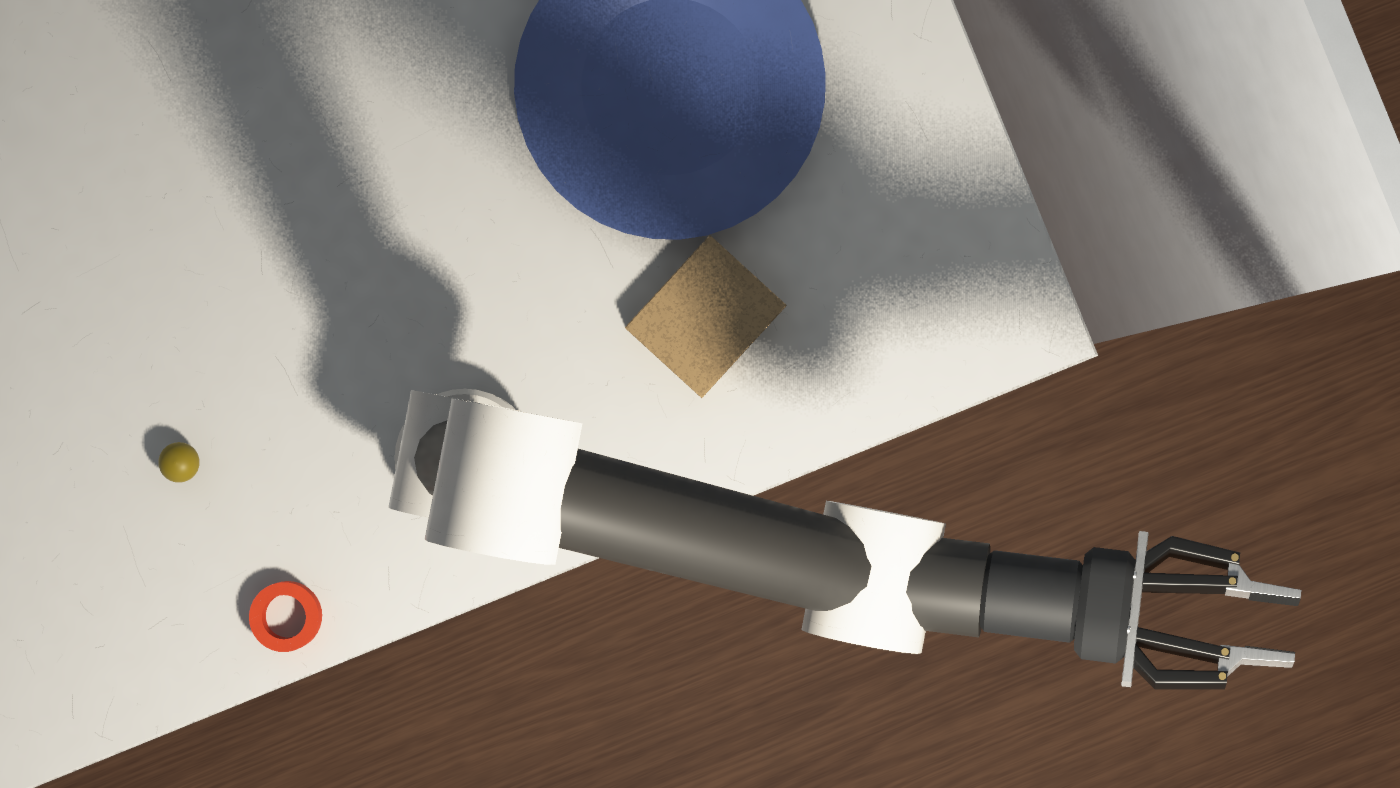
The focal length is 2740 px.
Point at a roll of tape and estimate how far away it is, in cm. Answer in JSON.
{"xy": [261, 621], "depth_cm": 198.5}
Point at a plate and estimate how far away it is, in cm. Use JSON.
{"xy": [669, 107], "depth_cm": 200.7}
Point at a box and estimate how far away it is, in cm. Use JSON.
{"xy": [705, 316], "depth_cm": 198.1}
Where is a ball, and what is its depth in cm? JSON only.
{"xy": [178, 462], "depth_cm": 197.7}
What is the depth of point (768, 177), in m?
1.996
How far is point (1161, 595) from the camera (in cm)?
294.3
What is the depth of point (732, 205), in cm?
199.5
